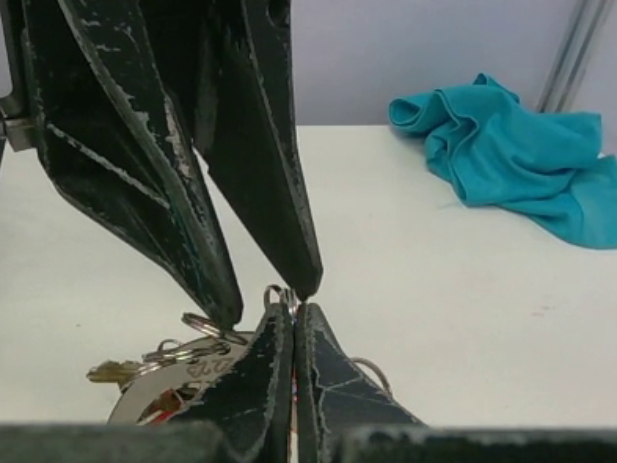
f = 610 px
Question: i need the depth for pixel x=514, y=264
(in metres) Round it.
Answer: approximately 0.56 m

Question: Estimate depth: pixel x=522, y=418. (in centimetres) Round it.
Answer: approximately 42 cm

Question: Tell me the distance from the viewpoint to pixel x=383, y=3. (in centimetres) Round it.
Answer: approximately 72 cm

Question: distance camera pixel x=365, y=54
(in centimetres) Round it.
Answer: approximately 75 cm

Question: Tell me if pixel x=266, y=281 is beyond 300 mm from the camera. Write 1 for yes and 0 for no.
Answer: 1

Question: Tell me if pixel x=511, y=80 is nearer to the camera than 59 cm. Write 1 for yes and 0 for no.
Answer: 0

